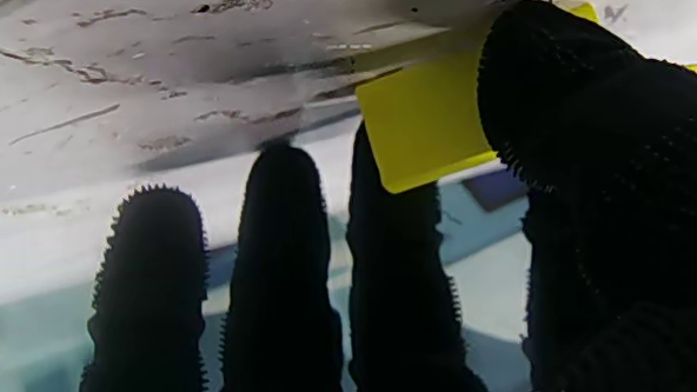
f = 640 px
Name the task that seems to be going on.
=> Grasping or moving a yellow object.
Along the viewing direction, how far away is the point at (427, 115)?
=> 0.093m
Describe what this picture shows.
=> Black, textured gripper fingers are close to a flat yellow object, with a scuffed whitish surface and blurry pale blue and white areas behind them.
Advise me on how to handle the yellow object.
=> Grip it gently by its opposite sides and keep it steady while moving it.
